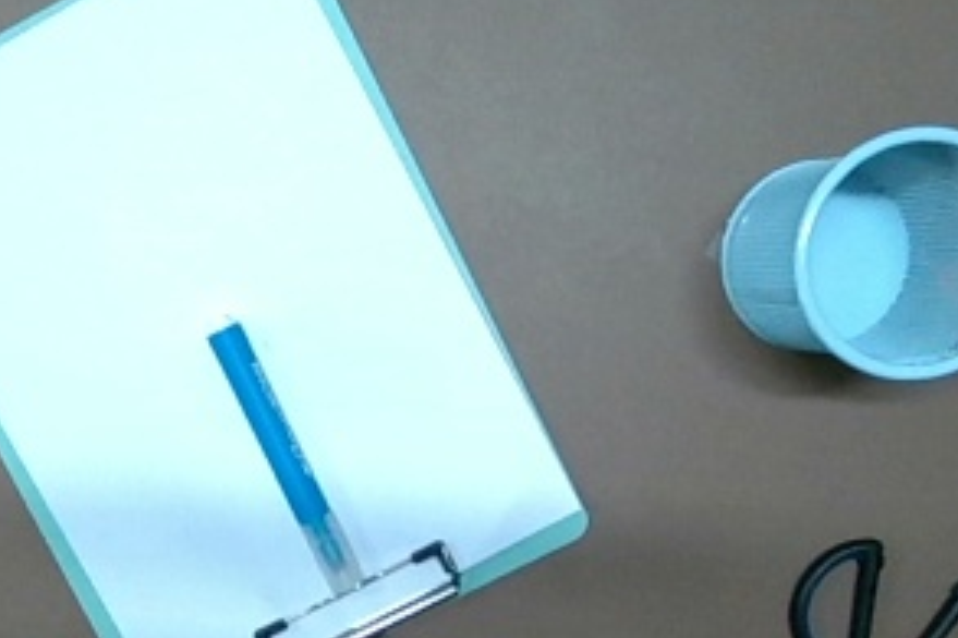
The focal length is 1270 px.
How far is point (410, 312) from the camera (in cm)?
55.4
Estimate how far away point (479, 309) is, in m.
0.553
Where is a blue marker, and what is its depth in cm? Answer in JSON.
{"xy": [240, 361], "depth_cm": 54.6}
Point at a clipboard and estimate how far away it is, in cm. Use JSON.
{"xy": [174, 158], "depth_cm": 54.8}
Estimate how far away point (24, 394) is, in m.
0.564
